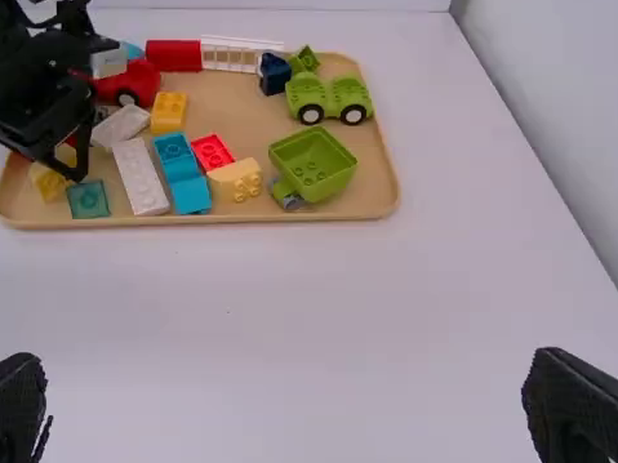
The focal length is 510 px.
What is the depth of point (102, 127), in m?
0.519
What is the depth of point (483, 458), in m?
0.349
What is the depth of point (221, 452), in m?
0.339
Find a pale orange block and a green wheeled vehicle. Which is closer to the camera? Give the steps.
Pale orange block: pixel (235, 179), depth ≈ 45.8 cm
Green wheeled vehicle: pixel (332, 97), depth ≈ 56.7 cm
Compare the depths: 45.8 < 56.7
Closer to the camera: pale orange block
